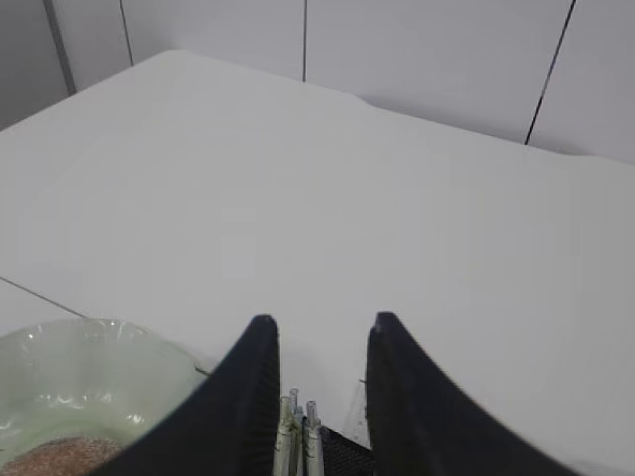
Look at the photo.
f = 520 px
The distance from the camera to the plate at (76,378) is 18 inches.
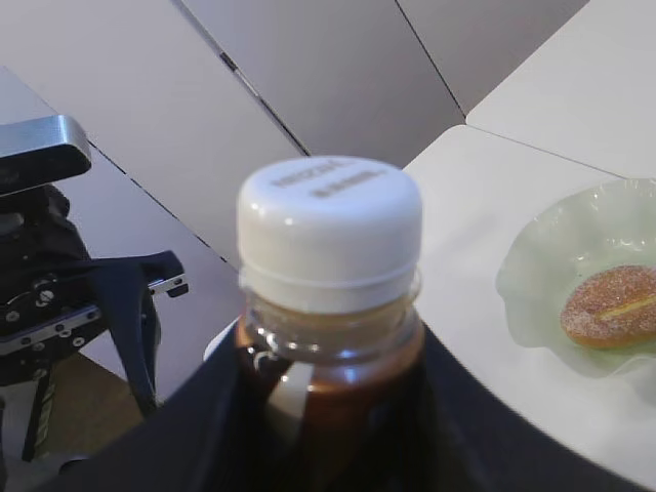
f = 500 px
The distance from the camera to the coffee at (328,267) is 3 inches.
